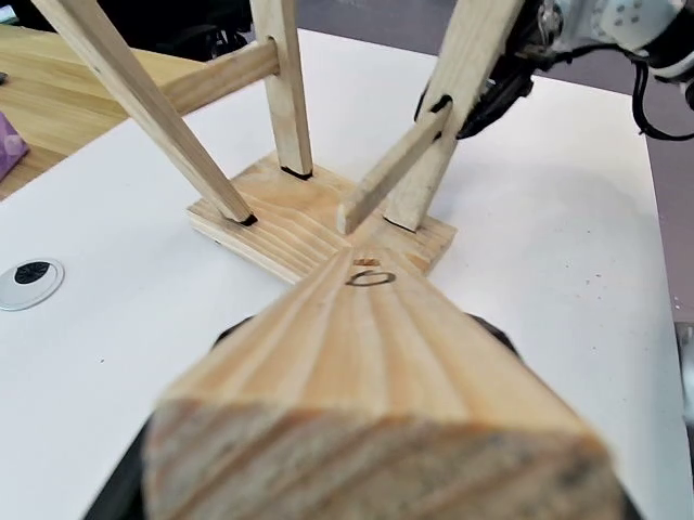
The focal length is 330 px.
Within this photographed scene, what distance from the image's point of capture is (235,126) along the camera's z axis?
0.462 meters

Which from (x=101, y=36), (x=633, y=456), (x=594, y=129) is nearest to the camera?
(x=101, y=36)

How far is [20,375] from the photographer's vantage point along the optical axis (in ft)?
0.835

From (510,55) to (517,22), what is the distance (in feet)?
0.065

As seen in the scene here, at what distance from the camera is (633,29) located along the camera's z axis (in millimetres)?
239

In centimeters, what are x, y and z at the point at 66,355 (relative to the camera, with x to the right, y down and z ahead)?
(-23.5, 5.7, 26.5)

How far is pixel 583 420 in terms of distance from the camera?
248 mm

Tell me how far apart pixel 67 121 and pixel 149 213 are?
293 mm

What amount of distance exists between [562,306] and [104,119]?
658 mm

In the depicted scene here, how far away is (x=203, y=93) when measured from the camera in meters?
0.242

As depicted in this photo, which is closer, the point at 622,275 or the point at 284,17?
the point at 284,17

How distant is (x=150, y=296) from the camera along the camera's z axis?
301 mm

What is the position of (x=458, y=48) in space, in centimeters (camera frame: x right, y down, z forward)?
(6.7, -15.8, 21.9)

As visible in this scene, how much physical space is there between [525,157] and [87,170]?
21.77 inches

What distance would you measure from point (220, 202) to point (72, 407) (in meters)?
0.193

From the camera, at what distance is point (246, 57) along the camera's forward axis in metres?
0.260

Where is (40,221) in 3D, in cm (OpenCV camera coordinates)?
(-33.6, -6.8, 34.7)

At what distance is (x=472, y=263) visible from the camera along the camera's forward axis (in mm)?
333

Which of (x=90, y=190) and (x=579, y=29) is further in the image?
(x=90, y=190)

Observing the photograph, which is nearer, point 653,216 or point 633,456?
point 633,456

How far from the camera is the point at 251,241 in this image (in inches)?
12.14

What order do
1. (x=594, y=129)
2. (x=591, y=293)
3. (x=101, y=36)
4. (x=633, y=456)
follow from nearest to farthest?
(x=101, y=36), (x=633, y=456), (x=591, y=293), (x=594, y=129)

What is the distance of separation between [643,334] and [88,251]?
52.7 cm
